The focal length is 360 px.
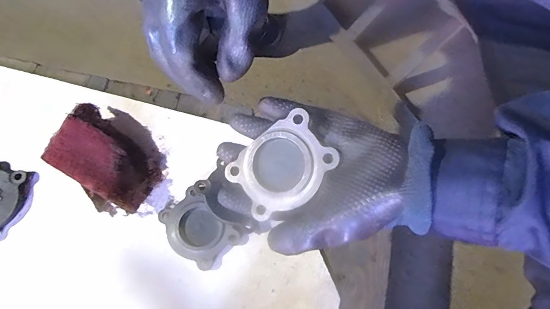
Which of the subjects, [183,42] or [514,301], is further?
[514,301]

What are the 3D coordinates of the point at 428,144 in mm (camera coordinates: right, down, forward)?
(102, -6, 236)

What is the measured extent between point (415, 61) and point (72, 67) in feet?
1.88

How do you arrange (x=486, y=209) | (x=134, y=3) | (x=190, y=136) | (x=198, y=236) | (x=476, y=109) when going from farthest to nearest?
(x=134, y=3), (x=476, y=109), (x=190, y=136), (x=198, y=236), (x=486, y=209)

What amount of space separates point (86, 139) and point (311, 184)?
270mm

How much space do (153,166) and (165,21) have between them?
0.23 m

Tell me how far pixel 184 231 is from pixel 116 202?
0.261 ft

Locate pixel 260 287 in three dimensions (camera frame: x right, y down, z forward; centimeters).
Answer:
(-1.6, 14.6, 39.3)

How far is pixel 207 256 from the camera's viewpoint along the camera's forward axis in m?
0.39

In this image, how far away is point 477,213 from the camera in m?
0.22

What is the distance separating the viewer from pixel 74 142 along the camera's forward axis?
15.65 inches

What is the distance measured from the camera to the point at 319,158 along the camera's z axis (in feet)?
0.91

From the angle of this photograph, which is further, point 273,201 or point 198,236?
point 198,236

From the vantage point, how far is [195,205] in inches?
15.95

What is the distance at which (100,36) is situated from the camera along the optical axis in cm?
63.2

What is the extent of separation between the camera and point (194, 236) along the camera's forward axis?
39.6cm

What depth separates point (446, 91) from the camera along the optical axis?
60.9cm

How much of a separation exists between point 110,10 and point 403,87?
53.6 cm

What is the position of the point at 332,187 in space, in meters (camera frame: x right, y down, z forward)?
(0.043, 0.025, 0.265)

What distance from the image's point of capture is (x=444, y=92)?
60.9 centimetres

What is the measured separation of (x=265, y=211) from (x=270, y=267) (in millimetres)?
136

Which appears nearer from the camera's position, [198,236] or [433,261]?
[198,236]

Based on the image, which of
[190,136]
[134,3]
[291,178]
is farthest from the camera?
[134,3]
